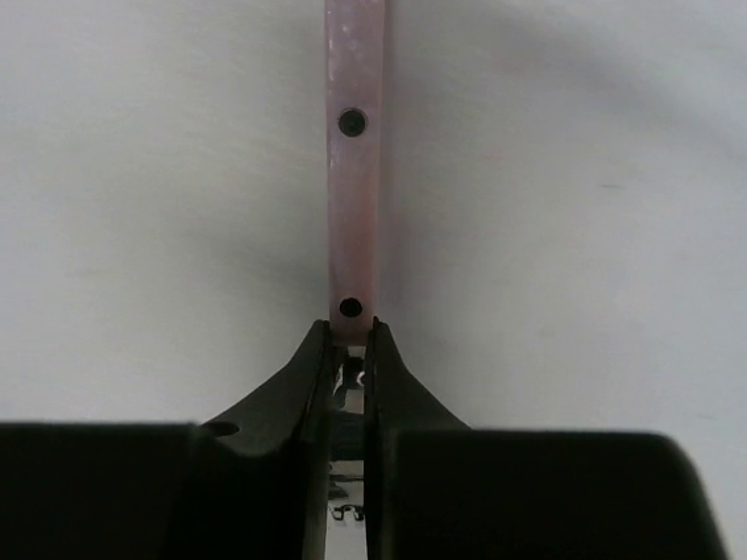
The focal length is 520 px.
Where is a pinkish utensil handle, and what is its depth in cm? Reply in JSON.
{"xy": [353, 149], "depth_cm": 11.6}
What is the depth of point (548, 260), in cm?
14.4
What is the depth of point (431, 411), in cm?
8.4
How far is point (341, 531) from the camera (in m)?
0.213
